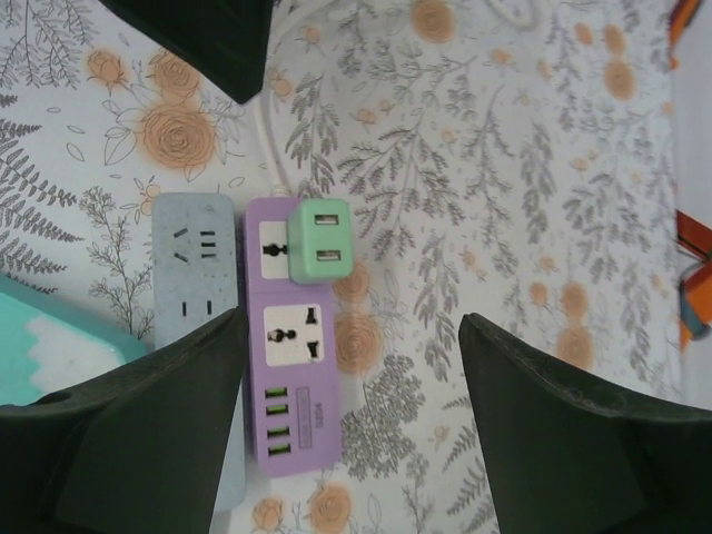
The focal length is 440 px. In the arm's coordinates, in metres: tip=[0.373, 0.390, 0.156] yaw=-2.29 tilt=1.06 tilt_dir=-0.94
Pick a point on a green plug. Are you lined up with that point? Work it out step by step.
Green plug: pixel (319, 256)
Going straight down, the gripper lands at: (284, 325)
Error right in the picture ≈ 0.008 m
Error up in the picture ≈ 0.033 m
Picture right, in the arm's axes = (cos(yaw), sin(yaw)) = (cos(-2.29), sin(-2.29)) = (-0.659, -0.752)
Picture up, in the arm's axes = (-sin(yaw), cos(yaw)) = (0.752, -0.659)
Move = error right × picture right + error up × picture up = 0.008 × (-0.659, -0.752) + 0.033 × (0.752, -0.659) = (0.020, -0.028) m
Target = tip + move = (0.373, 0.390) + (0.020, -0.028) = (0.393, 0.362) m
Distance to move = √(0.020² + (-0.028)²) = 0.034 m
Lined up (within 0.02 m)? 0.034 ≥ 0.02, so no
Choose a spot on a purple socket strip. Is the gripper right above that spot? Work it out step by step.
Purple socket strip: pixel (293, 353)
Going straight down, the gripper lands at: (284, 325)
Error right in the picture ≈ 0.006 m
Error up in the picture ≈ -0.016 m
Picture right, in the arm's axes = (cos(yaw), sin(yaw)) = (cos(-2.29), sin(-2.29)) = (-0.659, -0.752)
Picture up, in the arm's axes = (-sin(yaw), cos(yaw)) = (0.752, -0.659)
Move = error right × picture right + error up × picture up = 0.006 × (-0.659, -0.752) + (-0.016) × (0.752, -0.659) = (-0.016, 0.006) m
Target = tip + move = (0.373, 0.390) + (-0.016, 0.006) = (0.357, 0.396) m
Distance to move = √((-0.016)² + 0.006²) = 0.017 m
Lined up (within 0.02 m)? 0.017 < 0.02, so yes
